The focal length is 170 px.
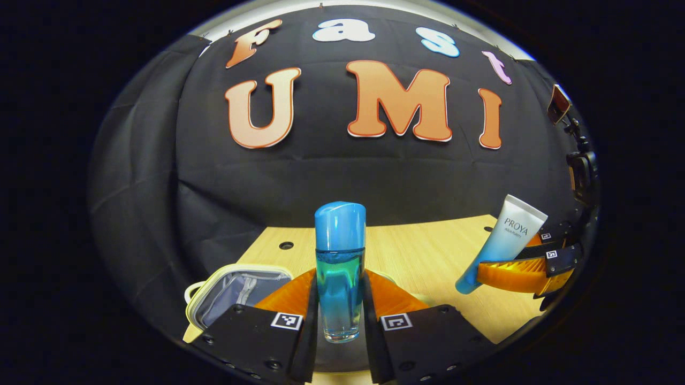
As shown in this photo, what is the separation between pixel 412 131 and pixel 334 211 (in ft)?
1.802

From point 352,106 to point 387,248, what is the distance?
0.563 metres

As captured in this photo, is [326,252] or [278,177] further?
[278,177]

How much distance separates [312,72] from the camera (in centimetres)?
42.9

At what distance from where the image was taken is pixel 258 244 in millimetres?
600

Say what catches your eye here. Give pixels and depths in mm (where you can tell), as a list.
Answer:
- blue-capped bottle [340, 267]: 110 mm
- tube [503, 240]

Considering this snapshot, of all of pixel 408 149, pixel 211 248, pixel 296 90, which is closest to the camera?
pixel 296 90

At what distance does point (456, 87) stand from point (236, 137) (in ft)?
2.890

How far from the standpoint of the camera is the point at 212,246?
64.4 centimetres

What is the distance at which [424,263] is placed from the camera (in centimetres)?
45.6

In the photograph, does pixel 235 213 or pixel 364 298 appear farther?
pixel 235 213

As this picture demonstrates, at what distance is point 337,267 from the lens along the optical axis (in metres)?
0.110

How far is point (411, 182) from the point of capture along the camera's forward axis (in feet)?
2.027

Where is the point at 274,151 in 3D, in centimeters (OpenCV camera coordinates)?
(-23.9, -17.7, 55.3)

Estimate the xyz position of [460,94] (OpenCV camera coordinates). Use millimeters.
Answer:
(464, -452, 432)

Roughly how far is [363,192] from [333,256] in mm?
534

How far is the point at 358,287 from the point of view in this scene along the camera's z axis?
113 millimetres

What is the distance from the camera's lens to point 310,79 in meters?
0.441
